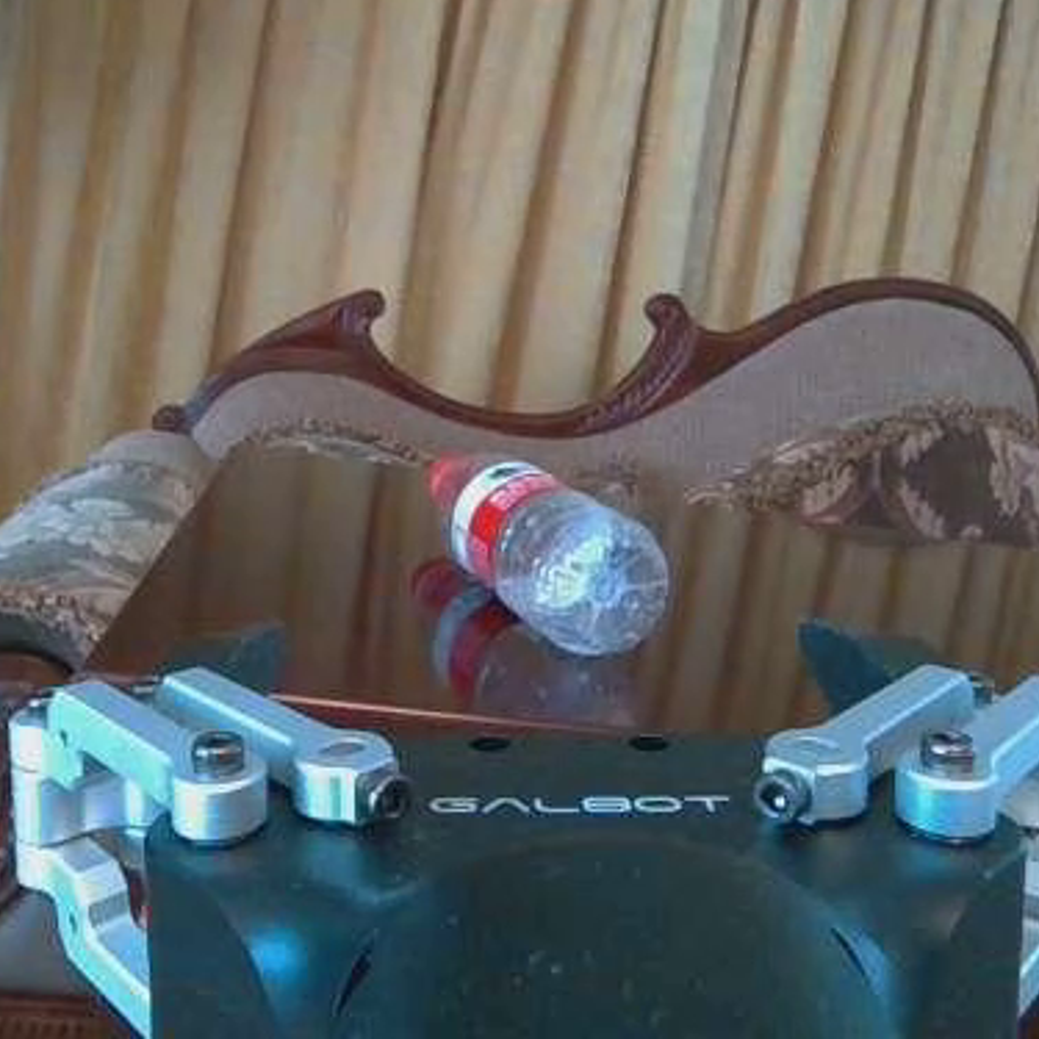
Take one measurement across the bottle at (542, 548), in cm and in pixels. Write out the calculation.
True span ≈ 6.3 cm
Edges: (507, 611), (576, 491)
Span in the image = √((576 − 507)² + (611 − 491)²) = 138 px
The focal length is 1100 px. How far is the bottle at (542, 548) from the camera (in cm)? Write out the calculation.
Depth = focal length × true span ÷ span in the image = 1100 × 6.3 ÷ 138 = 50.2 cm
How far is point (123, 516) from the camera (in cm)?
136.1
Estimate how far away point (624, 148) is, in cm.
251.8
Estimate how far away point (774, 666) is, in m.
0.511
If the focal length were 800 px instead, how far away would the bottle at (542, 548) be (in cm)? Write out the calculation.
Depth = focal length × true span ÷ span in the image = 800 × 6.3 ÷ 138 = 36.5 cm
